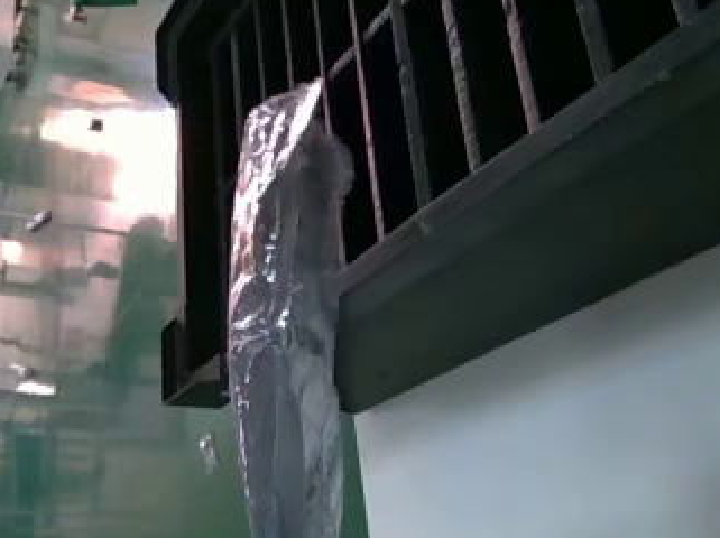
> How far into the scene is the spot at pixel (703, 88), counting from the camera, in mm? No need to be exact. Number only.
348
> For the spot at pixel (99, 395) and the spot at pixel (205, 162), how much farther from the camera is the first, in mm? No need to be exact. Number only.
3203
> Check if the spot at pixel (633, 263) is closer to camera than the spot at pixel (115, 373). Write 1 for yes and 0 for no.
1
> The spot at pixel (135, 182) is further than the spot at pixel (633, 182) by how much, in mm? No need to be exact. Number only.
3368
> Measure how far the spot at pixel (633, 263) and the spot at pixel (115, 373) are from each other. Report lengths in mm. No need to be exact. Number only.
3519
